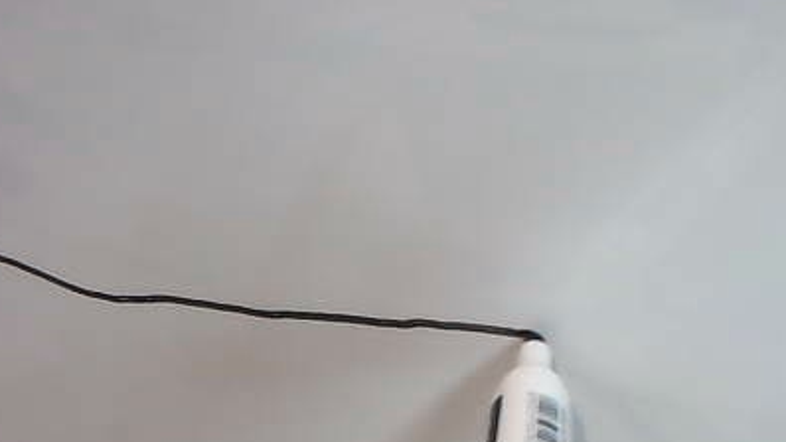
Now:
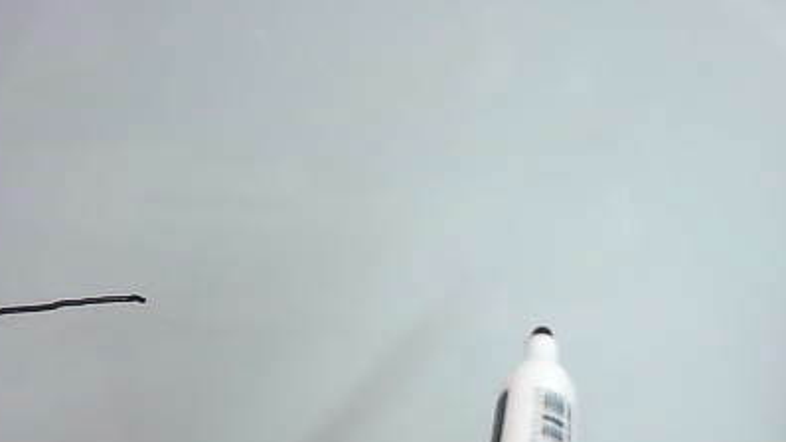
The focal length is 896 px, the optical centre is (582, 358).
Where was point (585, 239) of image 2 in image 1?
out of view
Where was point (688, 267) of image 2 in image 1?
out of view
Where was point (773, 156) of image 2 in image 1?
out of view
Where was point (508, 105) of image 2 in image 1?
out of view
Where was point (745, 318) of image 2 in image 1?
out of view
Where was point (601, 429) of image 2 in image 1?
out of view
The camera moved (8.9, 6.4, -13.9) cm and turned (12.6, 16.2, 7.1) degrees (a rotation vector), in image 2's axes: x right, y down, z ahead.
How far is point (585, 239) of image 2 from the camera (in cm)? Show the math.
Same point in image 1: out of view, so can't triangulate
Estimated depth ≈ 30.4 cm
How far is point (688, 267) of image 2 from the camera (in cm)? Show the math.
Same point in image 1: out of view, so can't triangulate
Estimated depth ≈ 30.7 cm
